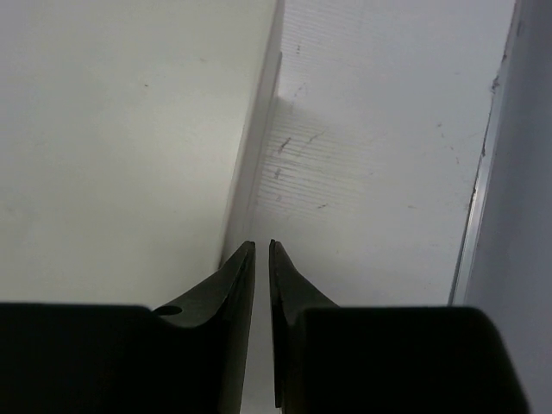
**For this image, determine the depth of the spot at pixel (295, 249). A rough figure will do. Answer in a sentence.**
The spot at pixel (295, 249) has a depth from the camera of 11 in.

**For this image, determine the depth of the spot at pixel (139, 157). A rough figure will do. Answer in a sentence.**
The spot at pixel (139, 157) has a depth from the camera of 5 in.

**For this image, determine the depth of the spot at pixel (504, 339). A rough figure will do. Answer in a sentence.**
The spot at pixel (504, 339) has a depth from the camera of 11 in.

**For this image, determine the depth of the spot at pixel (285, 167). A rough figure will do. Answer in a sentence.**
The spot at pixel (285, 167) has a depth from the camera of 11 in.

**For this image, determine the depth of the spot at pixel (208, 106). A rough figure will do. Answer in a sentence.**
The spot at pixel (208, 106) has a depth from the camera of 5 in.

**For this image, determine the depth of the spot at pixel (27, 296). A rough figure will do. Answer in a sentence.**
The spot at pixel (27, 296) has a depth from the camera of 5 in.

